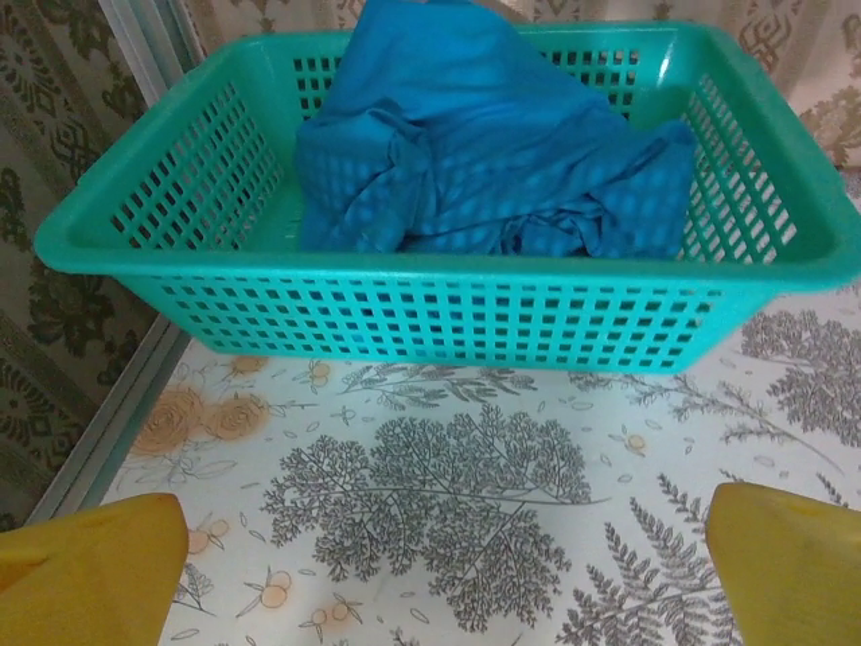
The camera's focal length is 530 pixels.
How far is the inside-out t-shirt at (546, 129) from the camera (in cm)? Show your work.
Real size ≈ 23.9 cm
Edges: (303, 125), (692, 132)
Size in pixels = √((692 − 303)² + (132 − 125)²) = 389 px
Depth = focal length × real size / size in pixels = 530 × 23.9 / 389 = 32.6 cm
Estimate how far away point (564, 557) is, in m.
0.226
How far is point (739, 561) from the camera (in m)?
0.085
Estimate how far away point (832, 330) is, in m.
0.299
